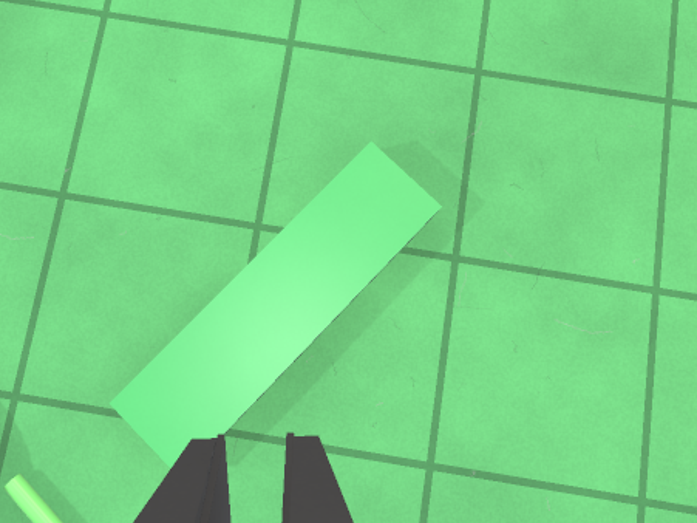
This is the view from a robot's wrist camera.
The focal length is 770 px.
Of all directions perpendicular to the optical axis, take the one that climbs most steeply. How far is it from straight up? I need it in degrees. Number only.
81
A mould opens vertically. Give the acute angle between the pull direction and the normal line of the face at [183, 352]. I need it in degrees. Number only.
0
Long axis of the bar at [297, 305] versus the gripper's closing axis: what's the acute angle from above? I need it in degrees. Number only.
44
